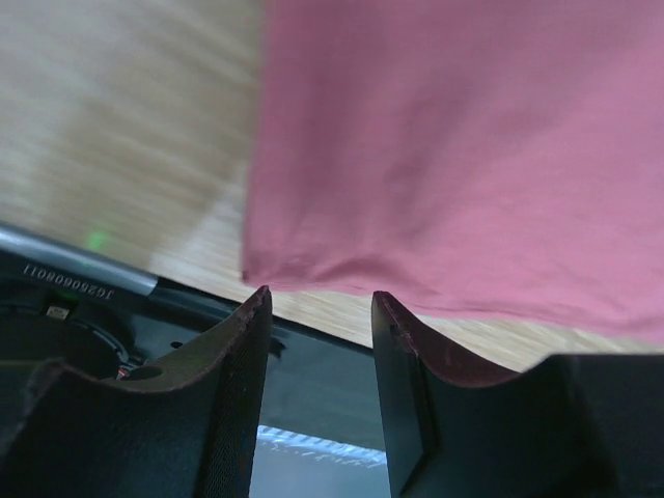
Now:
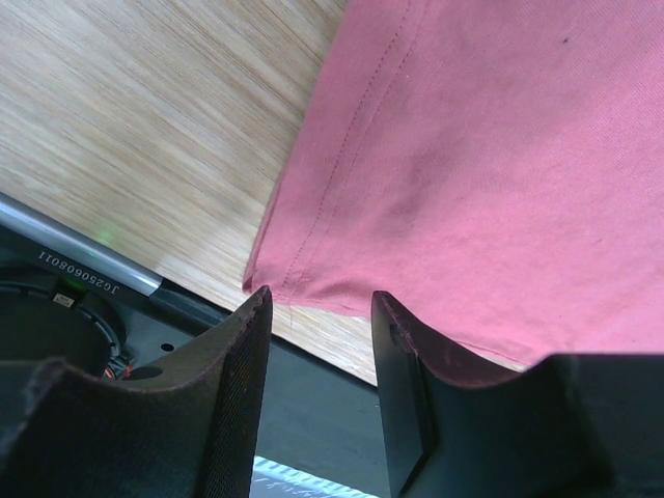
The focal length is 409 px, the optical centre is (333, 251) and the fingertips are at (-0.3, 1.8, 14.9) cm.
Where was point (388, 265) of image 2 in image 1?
[399, 236]
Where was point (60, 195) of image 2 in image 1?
[27, 204]
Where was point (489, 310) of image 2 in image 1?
[527, 273]
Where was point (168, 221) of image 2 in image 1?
[145, 218]
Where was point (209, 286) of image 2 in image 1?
[206, 279]
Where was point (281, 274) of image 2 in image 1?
[278, 261]
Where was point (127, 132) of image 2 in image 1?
[74, 130]
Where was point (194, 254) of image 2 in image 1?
[182, 249]
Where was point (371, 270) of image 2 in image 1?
[381, 244]
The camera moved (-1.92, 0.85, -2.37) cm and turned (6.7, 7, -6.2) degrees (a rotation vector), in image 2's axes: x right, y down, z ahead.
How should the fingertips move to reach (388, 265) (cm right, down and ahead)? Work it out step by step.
In image 1: (399, 236)
Lens distortion: small
With the camera's turn undone = (399, 236) rotated by (-6.7, -7, 6.2) degrees = (347, 288)
Disparity in x = 347 - 388 = -41 px
Pixels from centre = 347 - 333 = 14 px
Depth = (focal length * move right - pixels from centre * move ahead) / disparity = (409 * (-1.92) - 14 * (-2.37)) / (-41) = (-785.28 - (-33.18)) / (-41) = -752.1 / (-41) = 18.3 cm
Right of the camera = (x - centre x) * depth / focal length = (388 - 333) * 18.3 / 409 = 2.5 cm
Down from the camera = (y - centre y) * depth / focal length = (265 - 251) * 18.3 / 409 = 0.6 cm
Offset = (right, down, depth) - fingertips = (2.5, 0.6, 18.3) - (-0.3, 1.8, 14.9) = (2.8, -1.2, 3.4) cm
Between the fingers? no
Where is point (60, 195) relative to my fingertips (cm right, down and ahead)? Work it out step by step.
In image 1: (27, 204)
Lens distortion: small
With the camera's turn undone = (27, 204) rotated by (-6.7, -7, 6.2) degrees = (-49, 211)
Disparity in x = -49 - 60 = -109 px
Pixels from centre = -49 - 333 = -382 px
Depth = (focal length * move right - pixels from centre * move ahead) / disparity = (409 * (-1.92) - (-382) * (-2.37)) / (-109) = (-785.28 - 905.34) / (-109) = -1690.62 / (-109) = 15.5 cm
Right of the camera: about -10.5 cm
Down from the camera: about -2.1 cm
Offset = (right, down, depth) - fingertips = (-10.5, -2.1, 15.5) - (-0.3, 1.8, 14.9) = (-10.2, -3.9, 0.6) cm
Between the fingers? no
